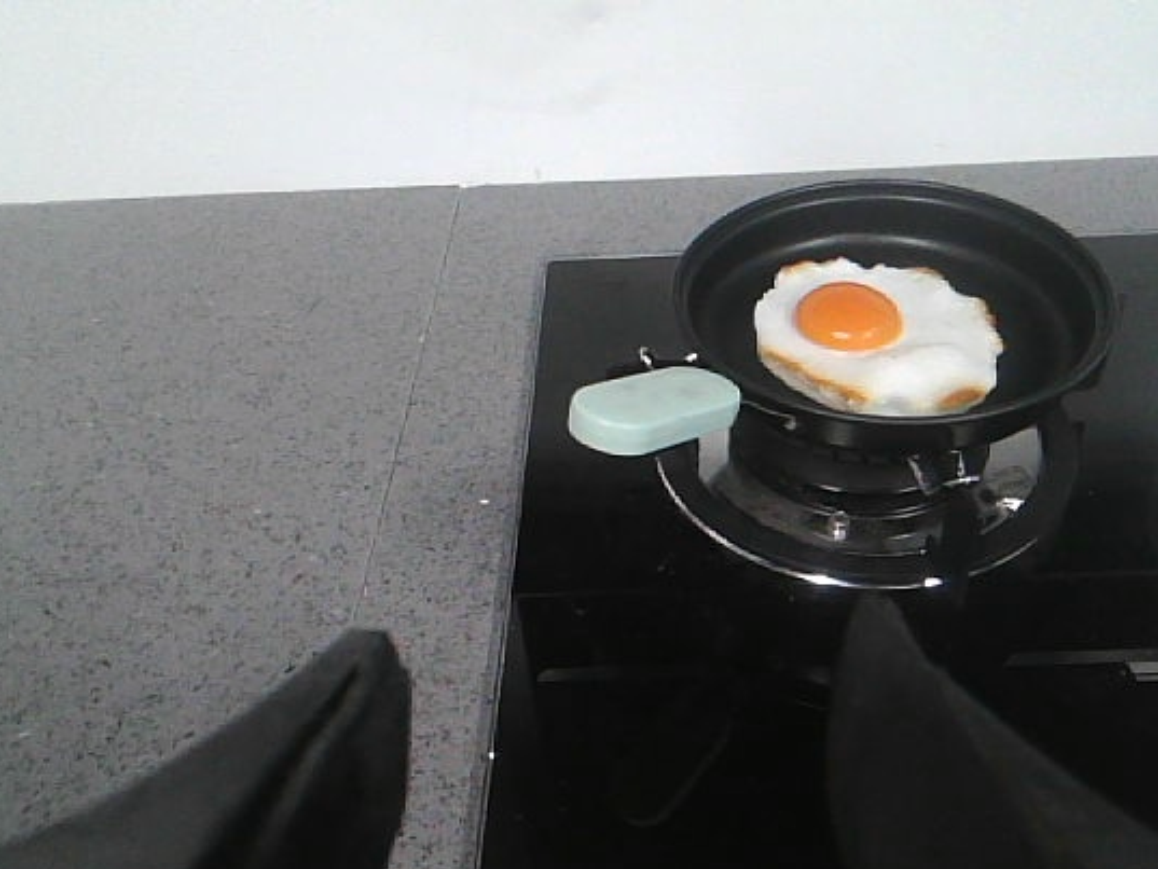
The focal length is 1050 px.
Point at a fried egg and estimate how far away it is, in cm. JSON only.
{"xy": [883, 339], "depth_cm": 39.7}
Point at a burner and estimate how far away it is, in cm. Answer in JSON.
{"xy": [820, 516], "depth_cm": 41.2}
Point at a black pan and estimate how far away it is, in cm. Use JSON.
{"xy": [1008, 257], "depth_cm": 43.6}
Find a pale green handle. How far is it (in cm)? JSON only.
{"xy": [637, 415], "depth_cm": 31.1}
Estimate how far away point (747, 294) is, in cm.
43.9
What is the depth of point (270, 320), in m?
0.561
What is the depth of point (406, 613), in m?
0.407
